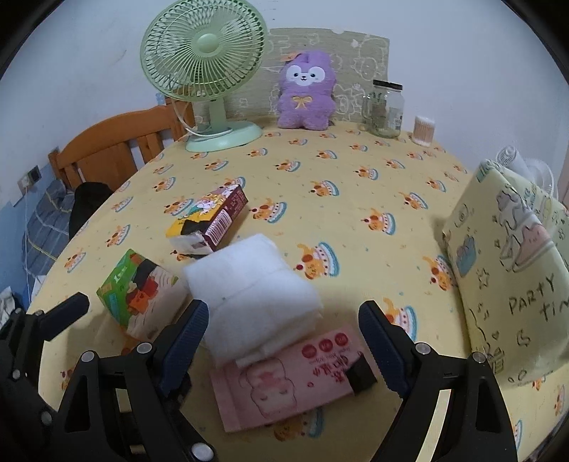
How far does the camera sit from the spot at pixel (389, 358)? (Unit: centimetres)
7.2 centimetres.

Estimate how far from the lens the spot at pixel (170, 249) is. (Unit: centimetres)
19.5 centimetres.

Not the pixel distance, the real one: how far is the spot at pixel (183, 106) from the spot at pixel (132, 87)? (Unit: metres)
0.245 metres.

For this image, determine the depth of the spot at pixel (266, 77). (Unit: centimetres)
46.3 centimetres.

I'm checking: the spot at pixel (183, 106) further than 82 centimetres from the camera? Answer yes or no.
No.

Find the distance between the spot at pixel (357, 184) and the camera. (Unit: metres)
0.266 metres.

